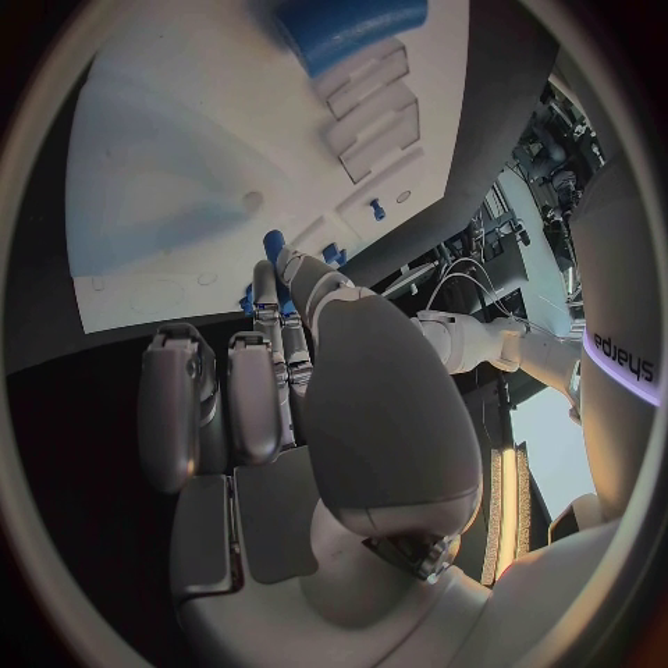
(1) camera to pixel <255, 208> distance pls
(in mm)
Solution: 137 millimetres
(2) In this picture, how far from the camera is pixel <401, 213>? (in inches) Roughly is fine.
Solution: 10 inches
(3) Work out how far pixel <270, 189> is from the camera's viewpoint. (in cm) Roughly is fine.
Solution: 13 centimetres
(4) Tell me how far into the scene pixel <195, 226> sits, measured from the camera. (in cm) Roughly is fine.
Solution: 12 centimetres
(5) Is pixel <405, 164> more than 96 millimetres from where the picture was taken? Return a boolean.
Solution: true
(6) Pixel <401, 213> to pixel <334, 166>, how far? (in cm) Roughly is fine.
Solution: 16 centimetres
